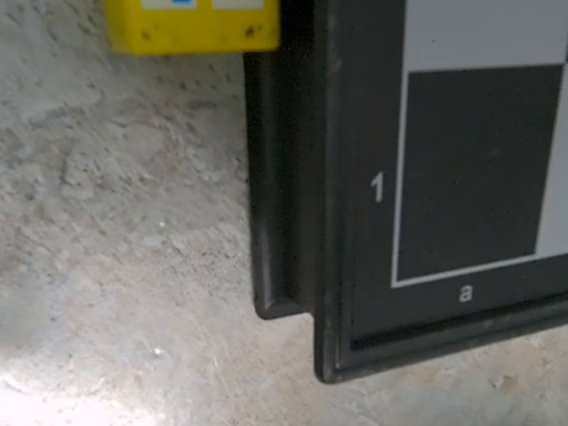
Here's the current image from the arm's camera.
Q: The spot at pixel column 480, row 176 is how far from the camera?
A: 12.7 cm.
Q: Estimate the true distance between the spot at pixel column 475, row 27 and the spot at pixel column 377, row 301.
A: 5.4 cm.
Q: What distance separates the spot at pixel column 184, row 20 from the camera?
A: 10.9 cm.
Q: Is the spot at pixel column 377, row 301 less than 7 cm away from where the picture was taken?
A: No.
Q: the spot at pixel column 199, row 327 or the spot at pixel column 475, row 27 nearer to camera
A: The spot at pixel column 475, row 27.
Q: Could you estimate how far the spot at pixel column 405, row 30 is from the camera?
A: 11.3 cm.
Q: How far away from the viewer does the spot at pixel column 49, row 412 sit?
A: 13.9 cm.
